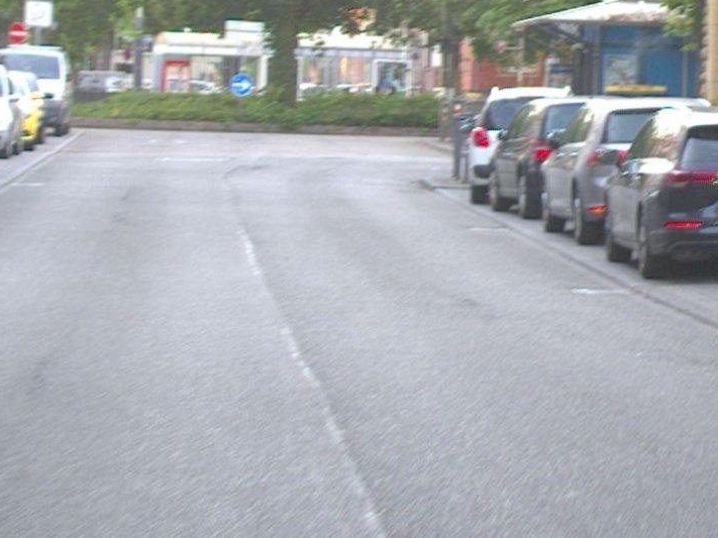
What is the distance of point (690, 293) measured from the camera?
27.0 meters

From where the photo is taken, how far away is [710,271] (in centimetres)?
2923

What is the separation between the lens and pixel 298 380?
56.9ft

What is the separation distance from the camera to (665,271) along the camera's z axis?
29552 millimetres

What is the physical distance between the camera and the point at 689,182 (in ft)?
93.4
